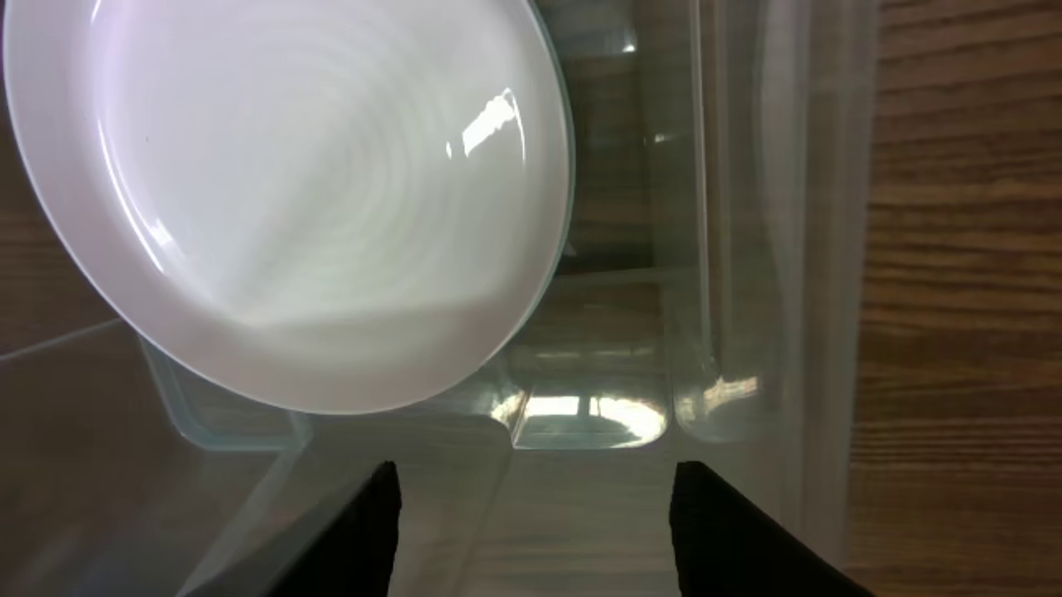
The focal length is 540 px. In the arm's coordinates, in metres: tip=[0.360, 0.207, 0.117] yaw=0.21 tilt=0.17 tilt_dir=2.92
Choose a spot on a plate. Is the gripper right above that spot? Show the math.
Plate: at (296, 156)
Spot straight below the gripper: (578, 274)
Error right in the image ~ -0.103 m
Error up in the image ~ 0.045 m
Image right, in the arm's axes = (cos(yaw), sin(yaw)) = (cos(0.21), sin(0.21)) = (0.978, 0.208)
Image up, in the arm's axes = (-sin(yaw), cos(yaw)) = (-0.208, 0.978)
Move = error right * image right + error up * image up = -0.103 * (0.978, 0.208) + 0.045 * (-0.208, 0.978) = (-0.110, 0.023) m
New position = tip + move = (0.360, 0.207) + (-0.110, 0.023) = (0.250, 0.230) m
Length of the move = sqrt((-0.110)**2 + 0.023**2) = 0.112 m
Lined up (within 0.02 m)? 0.112 >= 0.02, so no
